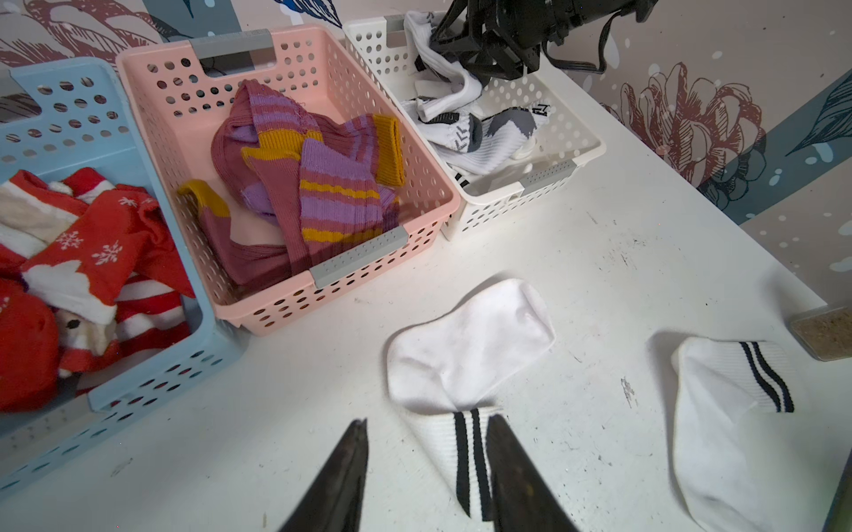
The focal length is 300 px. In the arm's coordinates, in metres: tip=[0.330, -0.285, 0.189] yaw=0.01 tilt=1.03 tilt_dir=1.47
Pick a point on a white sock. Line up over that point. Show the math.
White sock: at (735, 375)
Spot straight below the gripper: (385, 446)
Offset right in the image: about 0.375 m
Offset up in the image: about 0.060 m
Image right, in the arm's axes = (cos(yaw), sin(yaw)) = (cos(0.01), sin(0.01)) = (1.000, 0.010)
Image up, in the arm's axes = (-sin(yaw), cos(yaw)) = (-0.010, 1.000)
Move = offset right * image right + offset up * image up = 0.375 * (1.000, 0.010) + 0.060 * (-0.010, 1.000) = (0.374, 0.064) m
New position = tip + move = (0.330, -0.285) + (0.374, 0.064) = (0.704, -0.221) m
Length of the move = sqrt(0.374^2 + 0.064^2) = 0.379 m
Already lined up (within 0.02 m)? 0.379 >= 0.02, so no
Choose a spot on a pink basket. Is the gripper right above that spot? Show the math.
Pink basket: at (182, 100)
Spot straight below the gripper: (385, 446)
Offset right in the image: about -0.247 m
Offset up in the image: about 0.309 m
Image right, in the arm's axes = (cos(yaw), sin(yaw)) = (cos(0.01), sin(0.01)) = (1.000, 0.010)
Image up, in the arm's axes = (-sin(yaw), cos(yaw)) = (-0.010, 1.000)
Move = offset right * image right + offset up * image up = -0.247 * (1.000, 0.010) + 0.309 * (-0.010, 1.000) = (-0.250, 0.307) m
New position = tip + move = (0.330, -0.285) + (-0.250, 0.307) = (0.080, 0.022) m
Length of the move = sqrt((-0.250)^2 + 0.307^2) = 0.396 m
Lined up (within 0.02 m)? 0.396 >= 0.02, so no
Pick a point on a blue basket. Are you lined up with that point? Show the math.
Blue basket: at (84, 131)
Spot straight below the gripper: (385, 446)
Offset right in the image: about -0.316 m
Offset up in the image: about 0.251 m
Image right, in the arm's axes = (cos(yaw), sin(yaw)) = (cos(0.01), sin(0.01)) = (1.000, 0.010)
Image up, in the arm's axes = (-sin(yaw), cos(yaw)) = (-0.010, 1.000)
Move = offset right * image right + offset up * image up = -0.316 * (1.000, 0.010) + 0.251 * (-0.010, 1.000) = (-0.319, 0.248) m
New position = tip + move = (0.330, -0.285) + (-0.319, 0.248) = (0.011, -0.037) m
Length of the move = sqrt((-0.319)^2 + 0.248^2) = 0.404 m
Lined up (within 0.02 m)? 0.404 >= 0.02, so no
